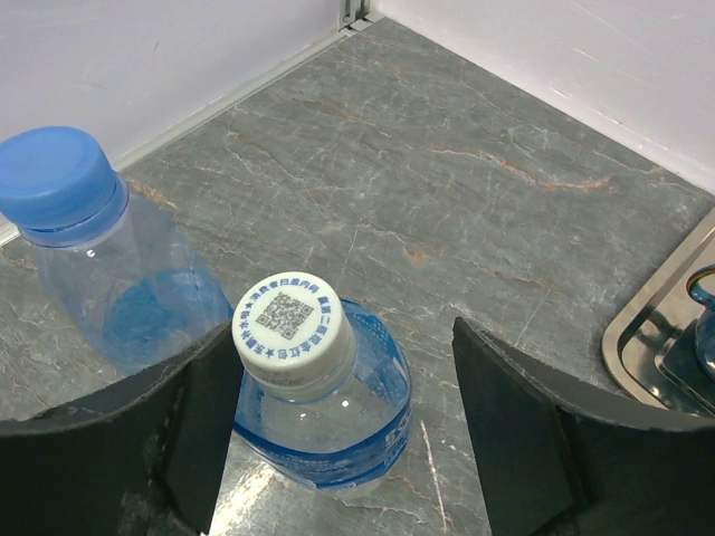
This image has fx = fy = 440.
If the white cap near (294, 337) started tipping sideways toward the bottle near (117, 262), which side of the white cap near (294, 337), left or right as the camera sees it, would need a brace?

left

Swinging the camera to the right, is the bottle near (117, 262) lost from view earlier or later than the middle of the current shot?

earlier

When the white cap near (294, 337) is pulled away from the blue cap near (63, 194), which side of the white cap near (294, 337) goes first, right or left?

right

Using top-left origin pixel coordinates, which of the blue cap near (63, 194) or the white cap near (294, 337) has the maximum vertical coordinate?

the white cap

Would the blue cap near (63, 194) be cut away before the middle if you cropped the photo bit by bit from its left side?

yes

